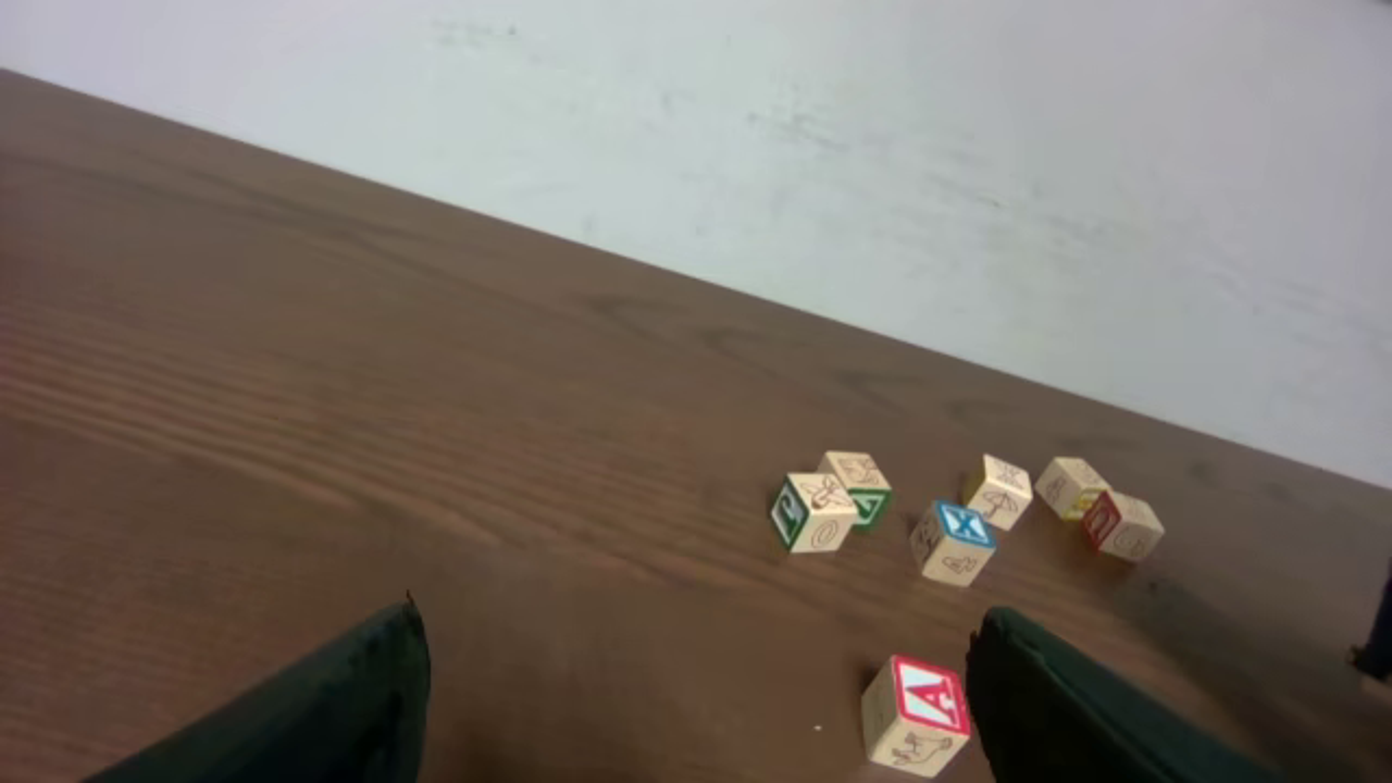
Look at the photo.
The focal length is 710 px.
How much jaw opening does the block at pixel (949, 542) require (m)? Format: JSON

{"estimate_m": 0.038}

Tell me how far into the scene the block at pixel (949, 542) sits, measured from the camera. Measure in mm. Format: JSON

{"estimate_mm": 368}

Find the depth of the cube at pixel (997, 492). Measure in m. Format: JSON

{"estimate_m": 0.422}

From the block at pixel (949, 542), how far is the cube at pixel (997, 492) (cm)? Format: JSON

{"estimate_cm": 7.5}

